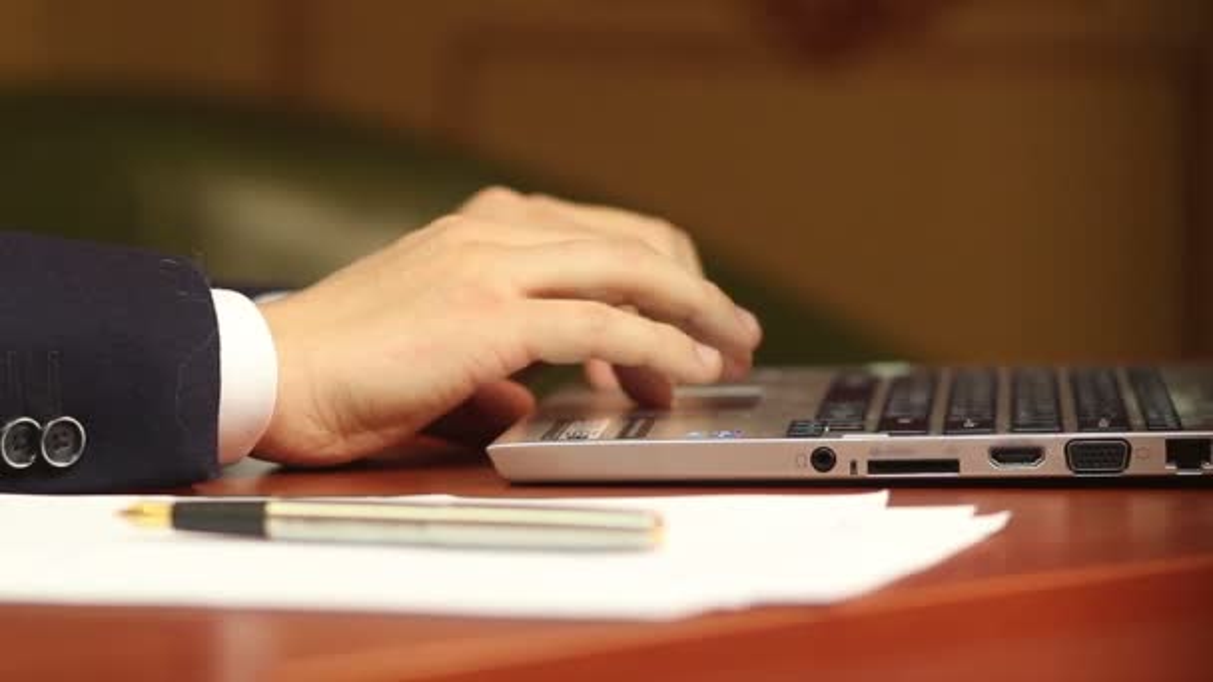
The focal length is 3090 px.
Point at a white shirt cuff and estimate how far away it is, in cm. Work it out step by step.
Position in the image: (244, 373)
Endpoints: (240, 294), (244, 455)
Apparent span = sqrt((244 - 240)^2 + (455 - 294)^2) = 161 px
Actual span: about 4.7 cm
Distance from the camera = focal length * actual span / apparent span = 3090 * 4.7 / 161 = 90.2 cm
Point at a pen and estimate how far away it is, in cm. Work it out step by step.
Position in the image: (409, 523)
Endpoints: (122, 515), (661, 531)
Apparent span = sqrt((661 - 122)^2 + (531 - 515)^2) = 539 px
Actual span: about 12.6 cm
Distance from the camera = focal length * actual span / apparent span = 3090 * 12.6 / 539 = 72.2 cm
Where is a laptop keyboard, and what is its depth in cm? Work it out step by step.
Position in the image: (984, 403)
Endpoints: (789, 427), (1168, 395)
Apparent span = sqrt((1168 - 789)^2 + (427 - 395)^2) = 380 px
Actual span: about 11.3 cm
Distance from the camera = focal length * actual span / apparent span = 3090 * 11.3 / 380 = 91.9 cm
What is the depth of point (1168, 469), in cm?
83.7
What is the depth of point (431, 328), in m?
0.897
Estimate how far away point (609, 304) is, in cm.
93.1
